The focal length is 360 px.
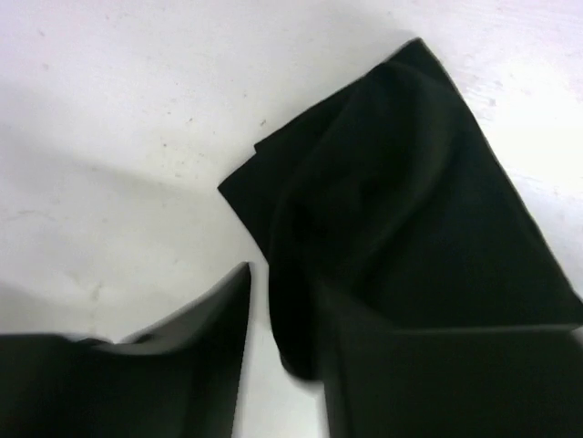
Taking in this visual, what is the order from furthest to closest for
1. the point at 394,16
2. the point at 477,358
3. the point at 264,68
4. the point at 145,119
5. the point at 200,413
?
the point at 145,119 > the point at 264,68 > the point at 394,16 > the point at 200,413 > the point at 477,358

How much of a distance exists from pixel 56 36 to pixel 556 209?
0.372m

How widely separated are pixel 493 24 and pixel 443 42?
29 millimetres

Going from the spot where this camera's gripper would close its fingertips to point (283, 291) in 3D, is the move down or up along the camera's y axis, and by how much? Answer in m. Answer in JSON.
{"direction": "down", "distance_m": 0.028}

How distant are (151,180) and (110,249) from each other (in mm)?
70

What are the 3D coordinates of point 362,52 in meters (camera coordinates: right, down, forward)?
(0.044, -0.109, 0.228)

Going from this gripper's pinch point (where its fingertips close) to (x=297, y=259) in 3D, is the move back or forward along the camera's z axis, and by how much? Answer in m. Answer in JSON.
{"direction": "forward", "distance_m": 0.092}

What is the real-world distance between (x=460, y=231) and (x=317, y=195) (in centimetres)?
9.2

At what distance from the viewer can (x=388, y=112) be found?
218 mm

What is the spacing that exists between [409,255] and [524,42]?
0.471 feet

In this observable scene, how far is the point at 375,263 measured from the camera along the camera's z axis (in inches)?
9.08

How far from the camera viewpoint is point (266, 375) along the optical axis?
11.13 inches

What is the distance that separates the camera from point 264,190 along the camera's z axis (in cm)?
24.3

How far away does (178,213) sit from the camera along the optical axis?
0.896ft

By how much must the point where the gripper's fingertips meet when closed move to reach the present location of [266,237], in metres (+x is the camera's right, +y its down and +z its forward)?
(-0.014, -0.008, 0.102)

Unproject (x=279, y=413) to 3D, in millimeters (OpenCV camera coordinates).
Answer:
(-11, 154, 287)

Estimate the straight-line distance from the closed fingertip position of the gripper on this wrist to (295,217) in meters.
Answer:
0.091

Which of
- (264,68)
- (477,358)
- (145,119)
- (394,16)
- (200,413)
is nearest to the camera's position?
(477,358)

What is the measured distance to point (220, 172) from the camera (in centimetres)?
26.1

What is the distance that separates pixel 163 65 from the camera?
25.5cm

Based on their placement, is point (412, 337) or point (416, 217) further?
point (416, 217)

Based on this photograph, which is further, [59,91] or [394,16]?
[59,91]

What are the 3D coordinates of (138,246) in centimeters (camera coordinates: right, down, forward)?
(-12.4, 2.0, 28.5)

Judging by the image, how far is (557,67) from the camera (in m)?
0.209

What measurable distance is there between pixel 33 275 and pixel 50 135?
0.406 feet

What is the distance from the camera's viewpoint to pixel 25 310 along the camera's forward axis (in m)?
0.320
